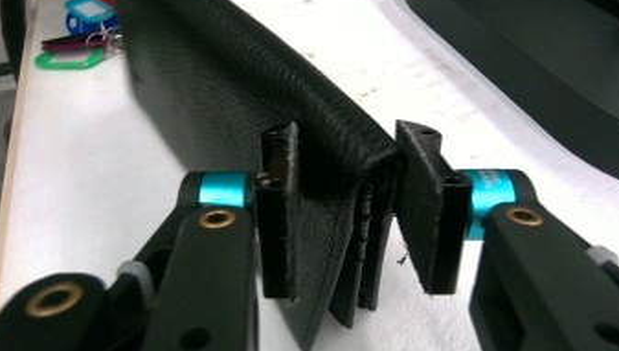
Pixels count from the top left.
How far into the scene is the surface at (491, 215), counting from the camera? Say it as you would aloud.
Seventy-six millimetres

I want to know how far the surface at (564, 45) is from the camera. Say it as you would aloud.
Two hundred seventy-three millimetres

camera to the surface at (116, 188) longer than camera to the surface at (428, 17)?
No

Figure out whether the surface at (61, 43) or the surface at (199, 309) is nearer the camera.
The surface at (199, 309)

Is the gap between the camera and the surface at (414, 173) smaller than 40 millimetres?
No

